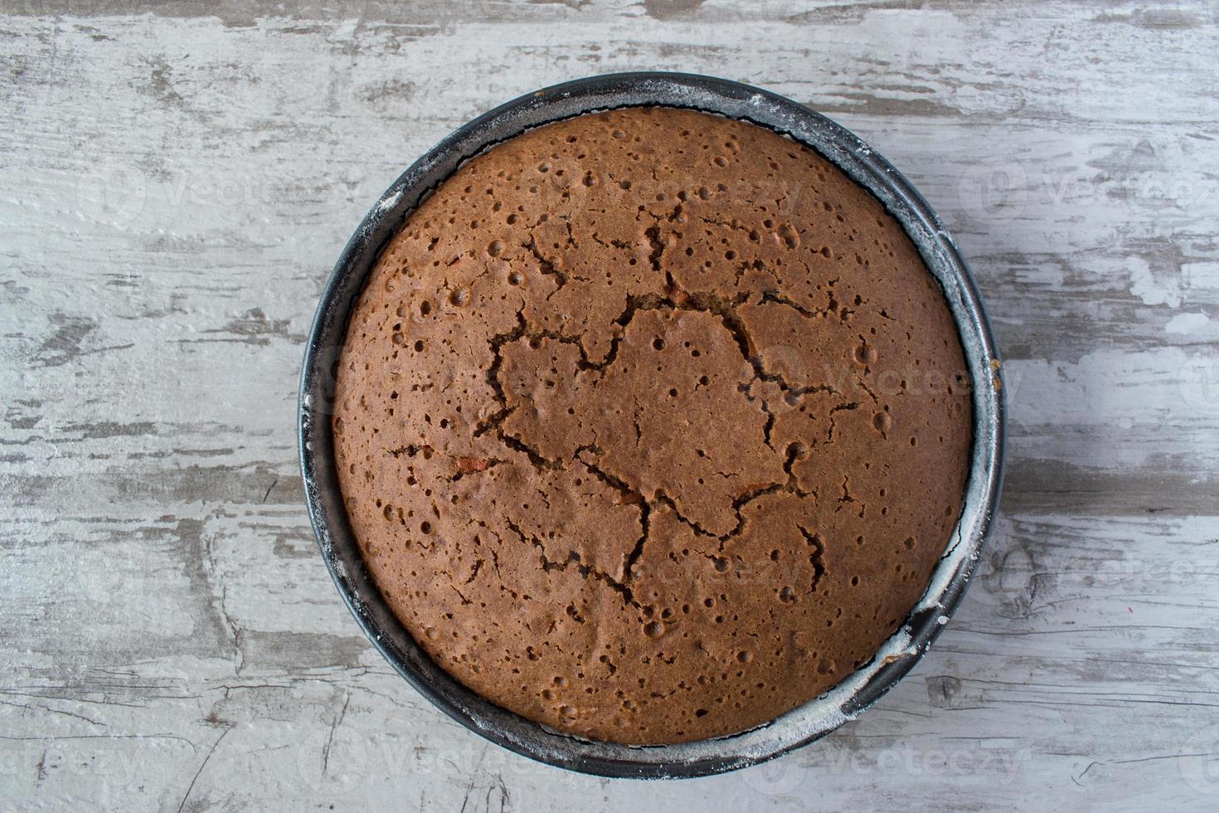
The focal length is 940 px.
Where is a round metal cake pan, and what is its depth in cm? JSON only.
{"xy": [347, 546], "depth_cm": 35.0}
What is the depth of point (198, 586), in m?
0.425
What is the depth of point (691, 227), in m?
0.317
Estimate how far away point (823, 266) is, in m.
0.322
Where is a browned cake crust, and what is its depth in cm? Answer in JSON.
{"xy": [651, 425], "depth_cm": 30.7}
